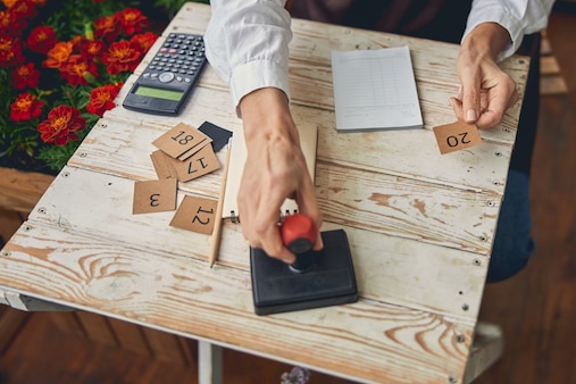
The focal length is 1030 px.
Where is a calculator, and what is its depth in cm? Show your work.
Pixel: (168, 76)
Opposite edges: (142, 111), (200, 35)
Span in the image = sqrt((200 - 142)**2 + (111 - 35)**2) = 96 px
Actual span ~ 12.6 cm
Depth = focal length * actual span / span in the image = 1030 * 12.6 / 96 = 135.2 cm
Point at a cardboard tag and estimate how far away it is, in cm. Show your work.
Pixel: (180, 140)
Opposite edges: (153, 144), (208, 136)
Span in the image = sqrt((208 - 153)**2 + (144 - 136)**2) = 56 px
Actual span ~ 6.9 cm
Depth = focal length * actual span / span in the image = 1030 * 6.9 / 56 = 126.9 cm
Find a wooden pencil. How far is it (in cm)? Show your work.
Pixel: (218, 214)
Opposite edges: (210, 267), (230, 143)
Span in the image = sqrt((230 - 210)**2 + (267 - 143)**2) = 126 px
Actual span ~ 14.4 cm
Depth = focal length * actual span / span in the image = 1030 * 14.4 / 126 = 117.7 cm
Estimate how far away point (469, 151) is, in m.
1.29
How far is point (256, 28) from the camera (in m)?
1.31
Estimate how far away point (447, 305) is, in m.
1.15
